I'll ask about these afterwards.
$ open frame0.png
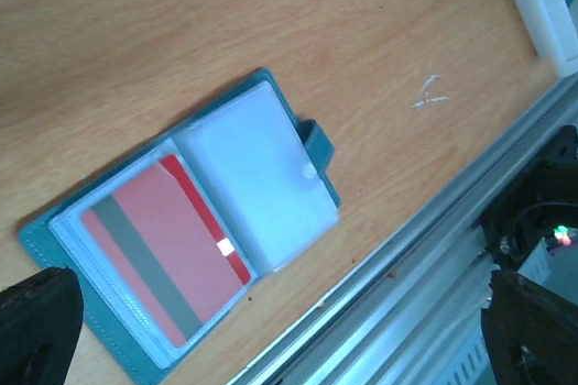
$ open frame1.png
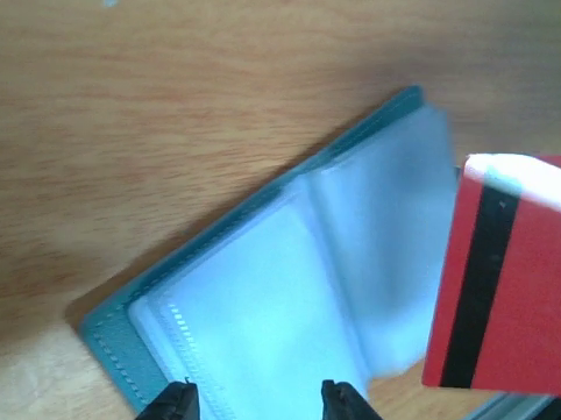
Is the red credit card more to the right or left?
Right.
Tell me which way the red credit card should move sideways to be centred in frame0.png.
Right.
